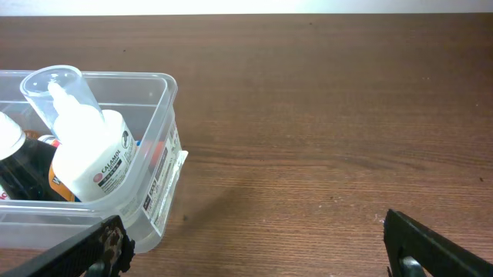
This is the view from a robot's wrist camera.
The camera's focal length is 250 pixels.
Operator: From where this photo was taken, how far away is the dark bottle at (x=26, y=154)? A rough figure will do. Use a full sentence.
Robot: The dark bottle at (x=26, y=154) lies at roughly 17 centimetres from the camera.
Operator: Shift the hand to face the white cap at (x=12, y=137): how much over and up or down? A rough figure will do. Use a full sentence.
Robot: The gripper is lined up with the white cap at (x=12, y=137) once it moves 16 centimetres left and 0 centimetres up.
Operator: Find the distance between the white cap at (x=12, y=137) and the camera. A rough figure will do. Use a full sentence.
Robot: The white cap at (x=12, y=137) appears at a camera distance of 17 centimetres.
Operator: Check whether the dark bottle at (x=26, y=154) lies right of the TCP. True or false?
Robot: false
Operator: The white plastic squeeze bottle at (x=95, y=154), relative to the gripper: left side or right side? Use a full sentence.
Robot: In the photo, the white plastic squeeze bottle at (x=95, y=154) is found to the left of the gripper.
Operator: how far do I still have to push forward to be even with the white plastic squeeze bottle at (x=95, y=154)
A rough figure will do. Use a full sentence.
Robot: Depth-wise, along the approach, the white plastic squeeze bottle at (x=95, y=154) lies in front of the fingers by 7 centimetres.
